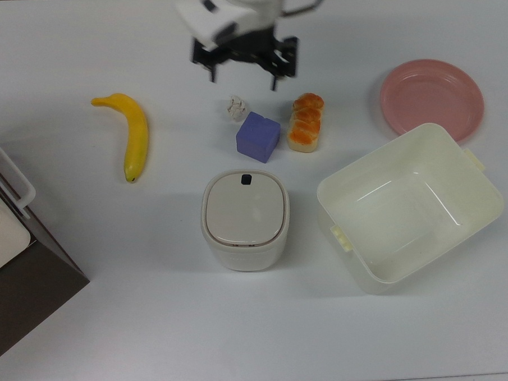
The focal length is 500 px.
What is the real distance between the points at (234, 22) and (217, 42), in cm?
11.0
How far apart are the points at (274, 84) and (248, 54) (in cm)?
8.1
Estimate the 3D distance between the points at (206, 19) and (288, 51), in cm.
14.7
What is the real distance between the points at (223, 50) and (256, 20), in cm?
11.5
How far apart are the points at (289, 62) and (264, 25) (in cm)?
9.1
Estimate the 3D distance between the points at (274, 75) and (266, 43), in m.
0.08
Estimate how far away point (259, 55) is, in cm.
67.9
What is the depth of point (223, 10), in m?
0.56
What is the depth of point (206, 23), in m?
0.55
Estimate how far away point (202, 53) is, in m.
0.71
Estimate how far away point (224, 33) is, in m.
0.57
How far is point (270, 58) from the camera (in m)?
0.70
